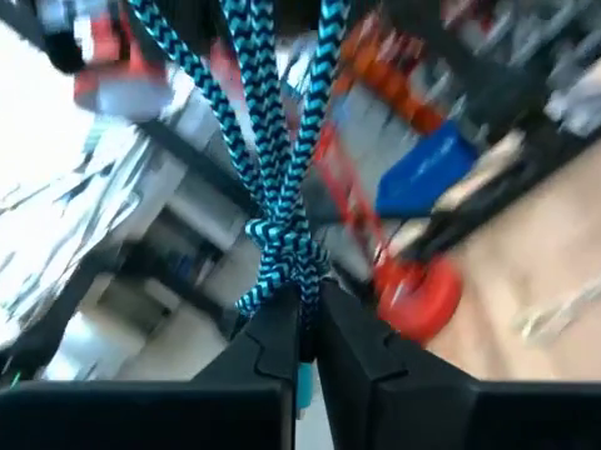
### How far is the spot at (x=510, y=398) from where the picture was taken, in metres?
0.036

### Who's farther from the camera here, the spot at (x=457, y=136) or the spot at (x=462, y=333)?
spot at (x=457, y=136)

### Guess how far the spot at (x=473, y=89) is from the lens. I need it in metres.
0.554

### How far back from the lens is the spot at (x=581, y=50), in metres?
1.918

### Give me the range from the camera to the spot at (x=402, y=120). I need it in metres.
2.710

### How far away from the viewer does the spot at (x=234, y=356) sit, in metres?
0.063

